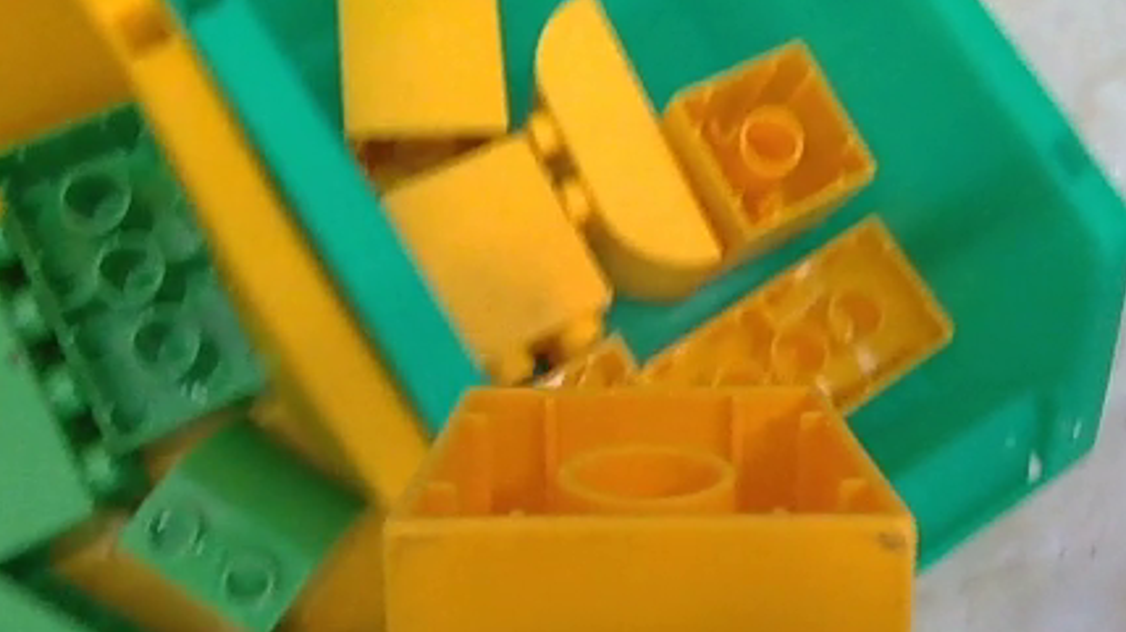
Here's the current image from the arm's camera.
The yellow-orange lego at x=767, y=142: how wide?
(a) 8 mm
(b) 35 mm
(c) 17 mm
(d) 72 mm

b

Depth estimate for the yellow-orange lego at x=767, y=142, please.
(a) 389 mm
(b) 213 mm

b

